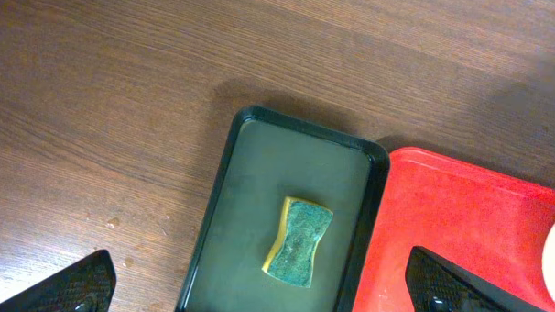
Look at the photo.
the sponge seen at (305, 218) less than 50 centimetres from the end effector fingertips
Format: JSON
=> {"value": true}
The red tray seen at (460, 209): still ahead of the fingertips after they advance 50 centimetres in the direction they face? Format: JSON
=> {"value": false}
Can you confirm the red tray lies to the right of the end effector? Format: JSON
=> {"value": true}
